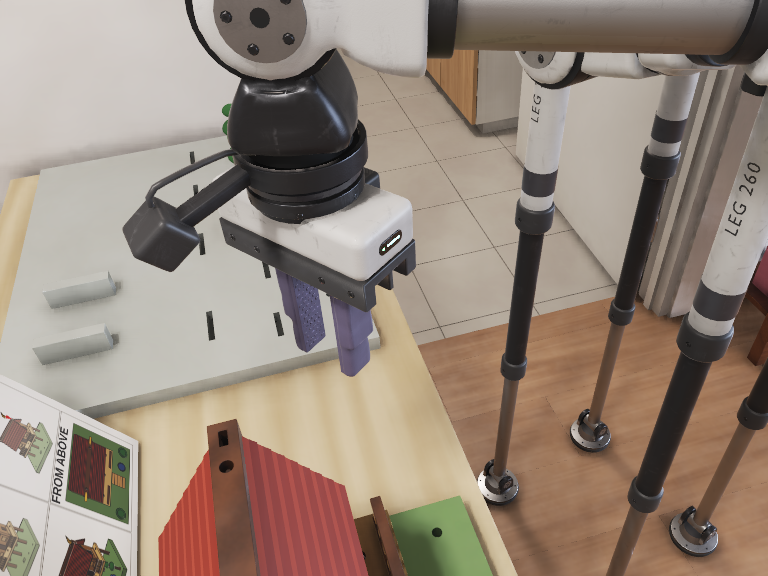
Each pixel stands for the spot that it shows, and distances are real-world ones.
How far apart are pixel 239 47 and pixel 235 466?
0.732 ft

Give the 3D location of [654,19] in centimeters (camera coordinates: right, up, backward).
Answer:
(11.0, 10.9, -26.5)

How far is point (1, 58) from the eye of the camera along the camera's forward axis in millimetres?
1025

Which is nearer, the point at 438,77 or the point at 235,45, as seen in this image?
the point at 235,45

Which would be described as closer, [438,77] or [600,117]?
[600,117]

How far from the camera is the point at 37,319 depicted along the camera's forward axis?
81.8 cm

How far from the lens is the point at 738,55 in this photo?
274 millimetres

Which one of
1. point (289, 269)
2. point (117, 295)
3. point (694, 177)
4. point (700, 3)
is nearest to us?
point (700, 3)

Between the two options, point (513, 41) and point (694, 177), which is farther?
point (694, 177)

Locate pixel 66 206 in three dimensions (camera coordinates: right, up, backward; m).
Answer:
(-0.491, 0.126, -1.008)

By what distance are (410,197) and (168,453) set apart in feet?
6.212

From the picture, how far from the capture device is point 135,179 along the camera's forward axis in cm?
105.6

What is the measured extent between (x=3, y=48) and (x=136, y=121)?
8.65 inches

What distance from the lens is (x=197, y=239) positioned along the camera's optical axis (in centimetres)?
30.9

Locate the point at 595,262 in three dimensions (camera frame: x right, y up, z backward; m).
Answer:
(0.691, 0.083, -2.129)

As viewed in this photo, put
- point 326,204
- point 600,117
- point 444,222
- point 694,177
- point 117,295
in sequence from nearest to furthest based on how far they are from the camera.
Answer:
point 326,204, point 117,295, point 694,177, point 600,117, point 444,222

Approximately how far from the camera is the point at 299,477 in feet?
1.376

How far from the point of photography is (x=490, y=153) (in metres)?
2.675

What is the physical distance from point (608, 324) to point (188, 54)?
1.381 metres

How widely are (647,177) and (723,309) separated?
434 mm

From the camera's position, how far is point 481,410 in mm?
1716

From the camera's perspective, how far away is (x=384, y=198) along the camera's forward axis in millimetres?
342

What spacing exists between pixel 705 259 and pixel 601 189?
1.242 ft
